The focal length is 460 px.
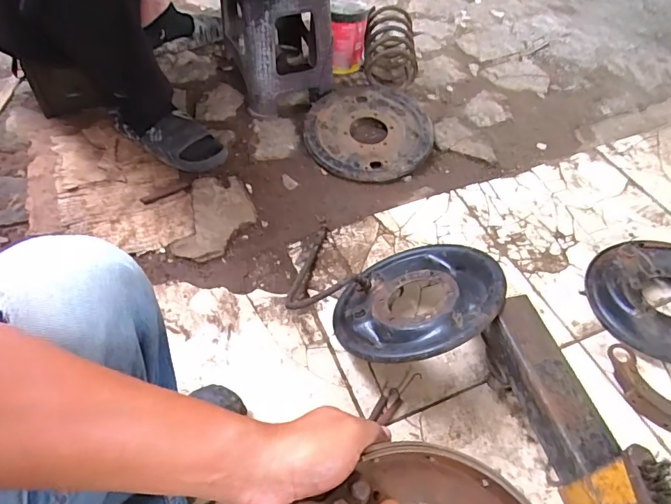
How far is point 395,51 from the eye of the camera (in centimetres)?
123.2

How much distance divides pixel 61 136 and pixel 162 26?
1.453 feet

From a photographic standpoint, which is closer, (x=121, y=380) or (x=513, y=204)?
(x=121, y=380)

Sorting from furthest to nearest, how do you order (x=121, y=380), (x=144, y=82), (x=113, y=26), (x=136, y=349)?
(x=144, y=82) → (x=113, y=26) → (x=136, y=349) → (x=121, y=380)

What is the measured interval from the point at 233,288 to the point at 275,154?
39.0 centimetres

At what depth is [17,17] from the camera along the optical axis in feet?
2.414

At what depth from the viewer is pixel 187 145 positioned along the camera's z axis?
993 millimetres

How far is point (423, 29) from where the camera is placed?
143.6 centimetres

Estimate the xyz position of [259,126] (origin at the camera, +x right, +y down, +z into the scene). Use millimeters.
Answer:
(-190, -314, 1143)

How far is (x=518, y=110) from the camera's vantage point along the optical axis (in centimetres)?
119.5

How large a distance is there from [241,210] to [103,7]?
41.5 cm

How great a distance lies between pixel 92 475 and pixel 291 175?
2.849 feet

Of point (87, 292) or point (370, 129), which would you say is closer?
point (87, 292)

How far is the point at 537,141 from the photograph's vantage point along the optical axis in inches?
43.13

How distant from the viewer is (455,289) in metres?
0.697

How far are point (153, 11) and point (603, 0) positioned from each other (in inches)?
56.58

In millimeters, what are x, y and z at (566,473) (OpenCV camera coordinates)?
(275, 263, 545)

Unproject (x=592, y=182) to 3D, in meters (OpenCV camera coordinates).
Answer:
(0.580, -0.158, 1.031)

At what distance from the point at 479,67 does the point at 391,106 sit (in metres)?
0.344

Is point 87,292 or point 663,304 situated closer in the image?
point 87,292

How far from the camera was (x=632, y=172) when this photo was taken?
1049mm

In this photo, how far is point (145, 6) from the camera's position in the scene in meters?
1.176

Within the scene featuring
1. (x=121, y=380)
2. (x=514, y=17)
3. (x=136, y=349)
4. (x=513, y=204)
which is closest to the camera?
(x=121, y=380)
